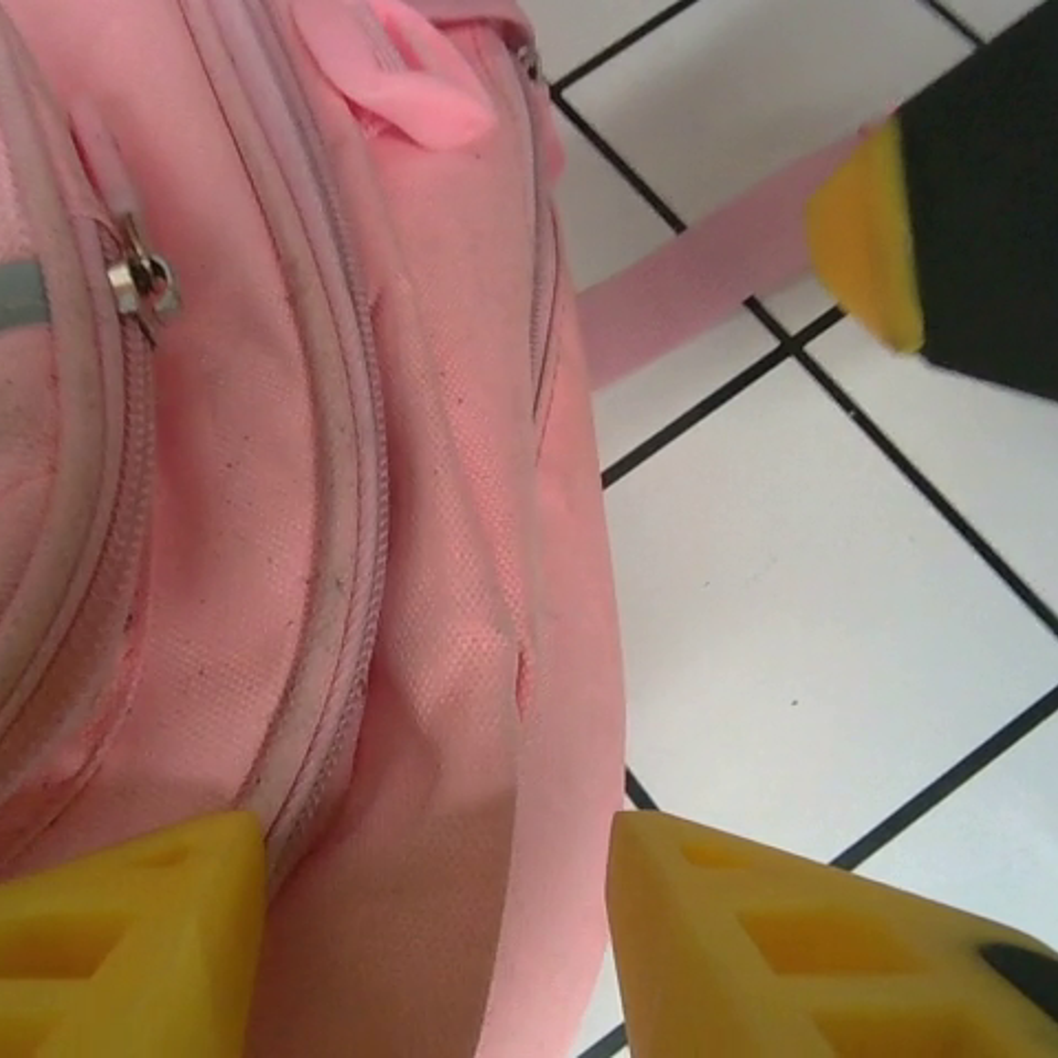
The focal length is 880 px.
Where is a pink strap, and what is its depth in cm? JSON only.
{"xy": [743, 252], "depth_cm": 22.8}
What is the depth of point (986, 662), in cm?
19.6
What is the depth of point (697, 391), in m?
0.219
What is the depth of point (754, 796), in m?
0.194
